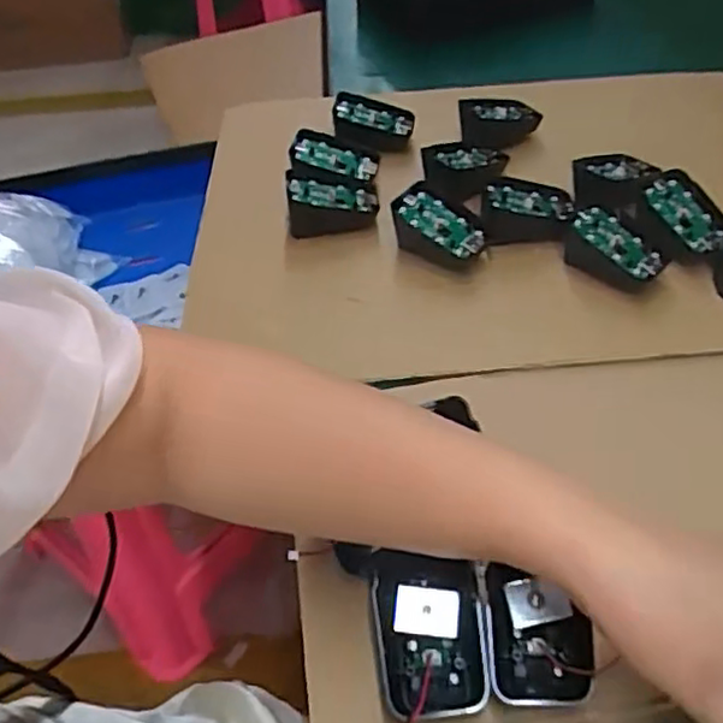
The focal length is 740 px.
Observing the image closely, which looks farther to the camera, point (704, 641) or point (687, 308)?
point (687, 308)

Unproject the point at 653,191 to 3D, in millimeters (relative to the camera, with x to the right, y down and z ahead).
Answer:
(209, -121, 508)

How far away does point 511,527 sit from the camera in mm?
269

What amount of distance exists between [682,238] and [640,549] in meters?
0.32

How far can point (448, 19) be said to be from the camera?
3.045ft

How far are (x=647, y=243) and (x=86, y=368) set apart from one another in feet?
1.26

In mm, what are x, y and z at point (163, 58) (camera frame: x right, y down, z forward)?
(-399, -614, 1482)

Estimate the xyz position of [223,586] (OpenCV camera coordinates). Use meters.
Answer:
(-0.208, 0.339, 1.165)

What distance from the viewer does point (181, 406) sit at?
302 millimetres

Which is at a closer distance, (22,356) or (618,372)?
(22,356)

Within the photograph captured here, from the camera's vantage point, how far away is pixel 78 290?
293 mm

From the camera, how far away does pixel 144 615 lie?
1.02 meters

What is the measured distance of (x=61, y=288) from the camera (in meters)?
0.29

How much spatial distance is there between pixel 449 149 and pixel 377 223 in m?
0.09

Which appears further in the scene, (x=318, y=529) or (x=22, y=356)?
(x=318, y=529)

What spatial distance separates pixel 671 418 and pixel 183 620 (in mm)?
775

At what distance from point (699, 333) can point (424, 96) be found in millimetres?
387

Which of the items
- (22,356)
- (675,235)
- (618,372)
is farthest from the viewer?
(675,235)

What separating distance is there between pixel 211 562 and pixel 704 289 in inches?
32.82

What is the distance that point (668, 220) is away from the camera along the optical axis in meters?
0.50

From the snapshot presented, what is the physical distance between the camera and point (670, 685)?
0.26 meters

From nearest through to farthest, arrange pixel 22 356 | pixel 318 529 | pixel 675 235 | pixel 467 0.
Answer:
1. pixel 22 356
2. pixel 318 529
3. pixel 675 235
4. pixel 467 0

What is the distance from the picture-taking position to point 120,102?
7.436 feet
